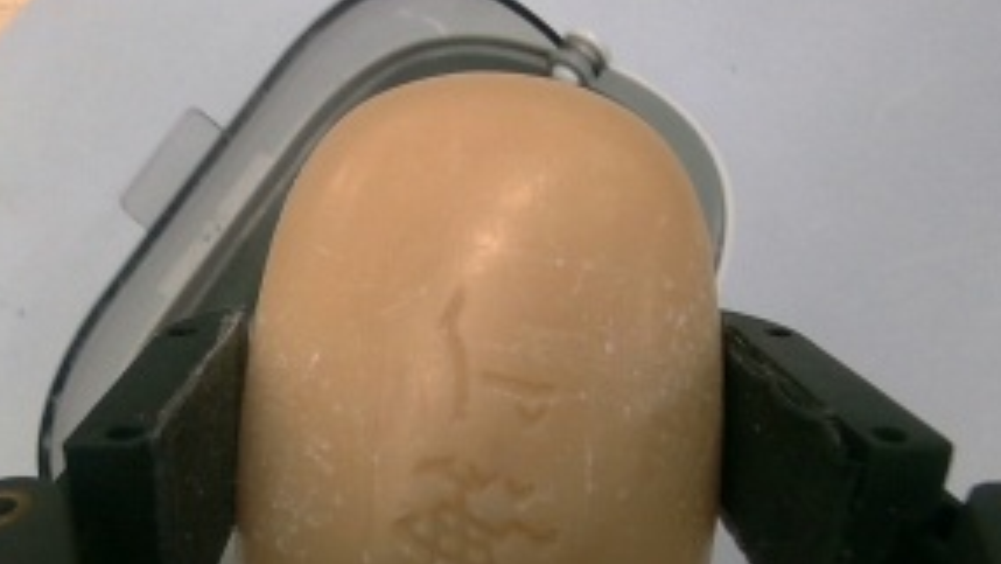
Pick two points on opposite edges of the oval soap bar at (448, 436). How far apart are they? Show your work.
Physical size ≈ 5.7 cm
Endpoints: (243, 436), (719, 436)
Apparent size = 719 − 243 = 476 px
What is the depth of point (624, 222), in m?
0.09
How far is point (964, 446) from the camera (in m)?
0.17
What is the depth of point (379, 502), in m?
0.08
